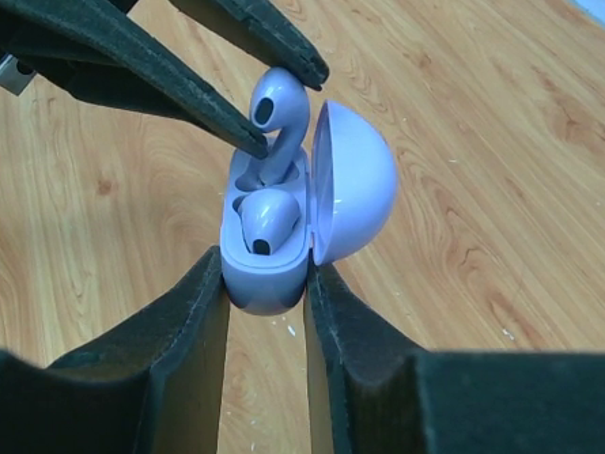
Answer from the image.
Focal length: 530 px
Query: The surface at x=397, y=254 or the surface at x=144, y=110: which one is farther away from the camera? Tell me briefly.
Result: Probably the surface at x=397, y=254.
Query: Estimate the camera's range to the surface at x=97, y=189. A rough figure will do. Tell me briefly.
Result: The depth is 0.43 m.
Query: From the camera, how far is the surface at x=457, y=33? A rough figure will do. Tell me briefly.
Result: 0.59 m from the camera.
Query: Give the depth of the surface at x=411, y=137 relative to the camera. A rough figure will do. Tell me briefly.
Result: Roughly 0.49 m from the viewpoint.
